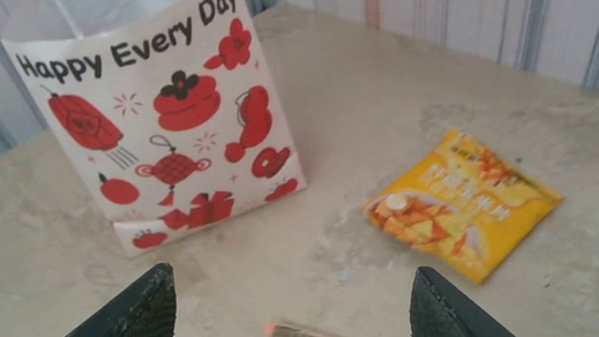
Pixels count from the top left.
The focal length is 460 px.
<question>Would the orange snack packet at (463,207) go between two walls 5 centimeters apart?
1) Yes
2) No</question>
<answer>2</answer>
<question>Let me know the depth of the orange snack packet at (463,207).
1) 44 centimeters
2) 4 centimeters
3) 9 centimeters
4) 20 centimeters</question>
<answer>1</answer>
